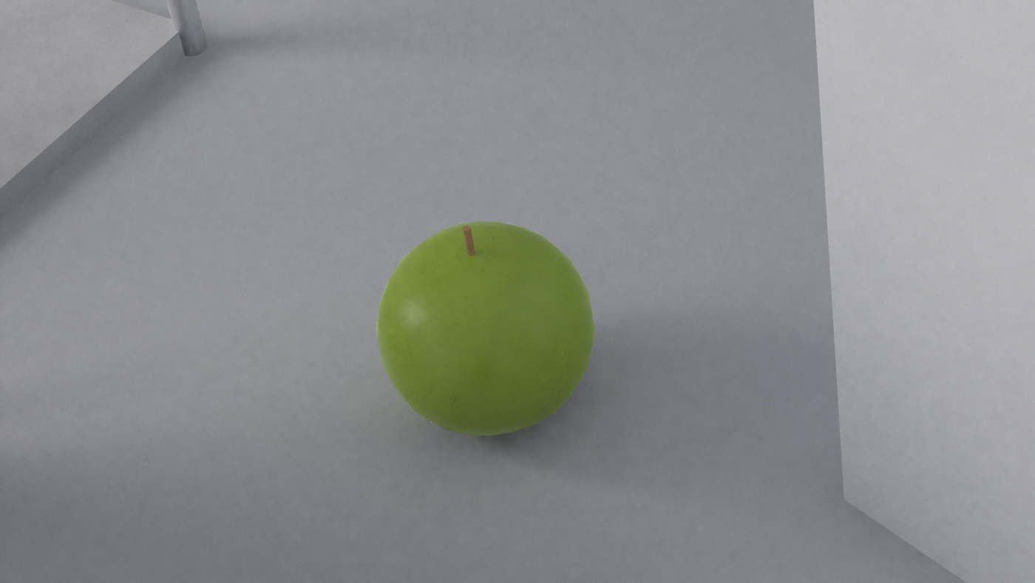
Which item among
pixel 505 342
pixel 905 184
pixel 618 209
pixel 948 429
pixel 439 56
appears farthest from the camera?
pixel 439 56

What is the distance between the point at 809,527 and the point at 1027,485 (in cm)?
9.0

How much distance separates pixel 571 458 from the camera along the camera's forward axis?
0.76m

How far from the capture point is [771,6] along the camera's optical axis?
0.92 m

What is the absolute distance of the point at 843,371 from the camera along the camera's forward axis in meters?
0.70

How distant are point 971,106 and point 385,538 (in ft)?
0.81

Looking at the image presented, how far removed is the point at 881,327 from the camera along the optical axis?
0.67 metres

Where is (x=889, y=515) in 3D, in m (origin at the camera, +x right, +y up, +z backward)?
(0.108, -0.065, -0.719)

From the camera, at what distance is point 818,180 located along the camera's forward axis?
2.774 ft

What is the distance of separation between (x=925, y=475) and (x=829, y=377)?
0.286 ft

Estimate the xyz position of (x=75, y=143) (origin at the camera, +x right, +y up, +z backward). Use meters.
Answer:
(-0.163, 0.054, -0.910)

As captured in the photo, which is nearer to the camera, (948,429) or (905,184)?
(905,184)

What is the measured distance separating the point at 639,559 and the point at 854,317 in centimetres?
10.5

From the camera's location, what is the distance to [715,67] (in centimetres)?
90.0

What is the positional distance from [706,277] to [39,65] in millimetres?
284

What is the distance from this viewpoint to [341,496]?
2.504 feet

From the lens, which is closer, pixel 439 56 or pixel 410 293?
pixel 410 293

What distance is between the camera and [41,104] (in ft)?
3.01

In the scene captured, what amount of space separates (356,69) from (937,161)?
362 mm

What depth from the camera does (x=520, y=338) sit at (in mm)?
734

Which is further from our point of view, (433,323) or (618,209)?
(618,209)

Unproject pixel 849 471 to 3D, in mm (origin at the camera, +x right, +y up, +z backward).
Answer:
(97, -53, -724)

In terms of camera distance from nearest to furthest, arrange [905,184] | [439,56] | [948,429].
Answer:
[905,184]
[948,429]
[439,56]
